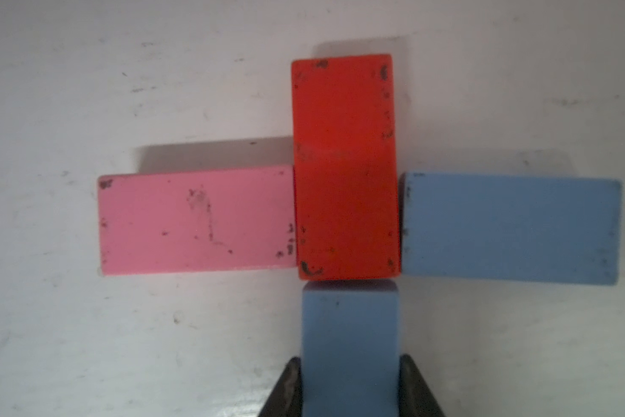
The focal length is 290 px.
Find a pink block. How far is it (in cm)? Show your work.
Location: (196, 222)
Edges: (98, 224), (294, 216)
Size in pixels = √((294 − 98)² + (224 − 216)²) = 196 px
True size ≈ 5.8 cm
Distance = focal length × true size ÷ size in pixels = 290 × 5.8 ÷ 196 = 8.6 cm
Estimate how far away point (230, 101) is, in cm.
9.7
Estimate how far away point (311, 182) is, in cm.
8.3
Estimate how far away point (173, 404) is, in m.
0.101
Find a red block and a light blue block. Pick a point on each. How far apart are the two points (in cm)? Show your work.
Red block: at (344, 164), depth ≈ 8.2 cm
Light blue block: at (509, 228), depth ≈ 8.1 cm
Difference across the image ≈ 5.0 cm
Depth difference = 8.2 − 8.1 = 0.1 cm
Straight-line distance = √(difference across the image² + depth difference²) = √(5.0² + 0.1²) = 5.0 cm
